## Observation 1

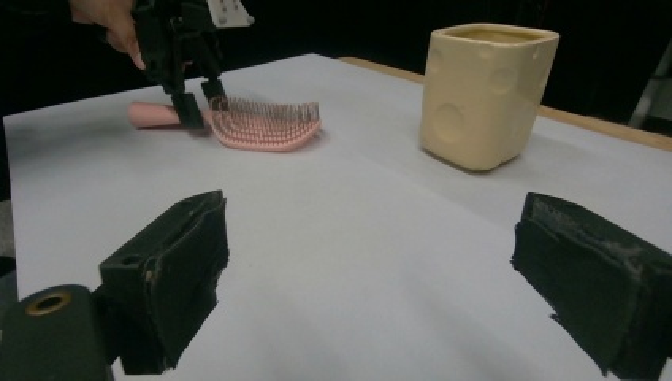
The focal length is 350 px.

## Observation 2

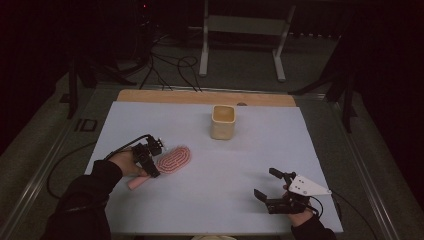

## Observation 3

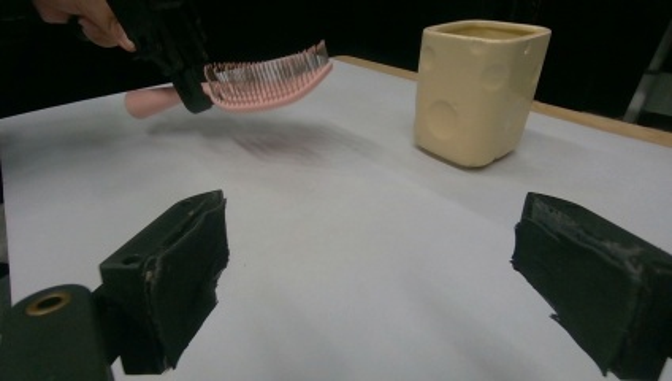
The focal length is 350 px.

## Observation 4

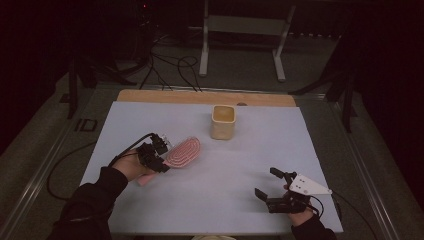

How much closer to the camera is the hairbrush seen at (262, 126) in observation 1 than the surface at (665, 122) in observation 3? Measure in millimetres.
1011 millimeters

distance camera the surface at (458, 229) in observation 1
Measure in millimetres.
246 millimeters

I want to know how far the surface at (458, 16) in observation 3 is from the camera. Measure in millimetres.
1394 millimeters

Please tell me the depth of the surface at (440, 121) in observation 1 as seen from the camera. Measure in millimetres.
306 millimeters

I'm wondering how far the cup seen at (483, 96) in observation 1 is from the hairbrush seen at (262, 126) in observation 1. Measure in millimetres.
218 millimeters

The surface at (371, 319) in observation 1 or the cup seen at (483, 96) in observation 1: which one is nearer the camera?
the surface at (371, 319) in observation 1

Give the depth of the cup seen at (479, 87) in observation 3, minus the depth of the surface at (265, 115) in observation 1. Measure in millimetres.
-123 millimeters

